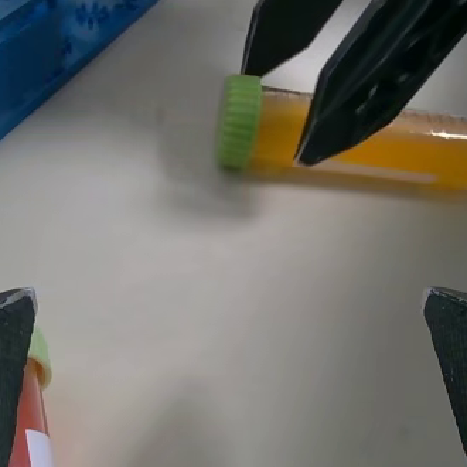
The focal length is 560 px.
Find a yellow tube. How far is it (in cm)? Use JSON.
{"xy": [428, 150], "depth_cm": 20.2}
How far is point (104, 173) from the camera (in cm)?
20.7
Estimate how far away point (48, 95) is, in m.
0.234
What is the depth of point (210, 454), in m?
0.141
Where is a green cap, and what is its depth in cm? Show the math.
Pixel: (242, 94)
Opposite edges: (232, 169), (246, 75)
Size in the image = √((246 - 232)² + (169 - 75)²) = 95 px
True size ≈ 3.3 cm
Distance from the camera = focal length × true size / size in the image = 560 × 3.3 / 95 = 19.5 cm
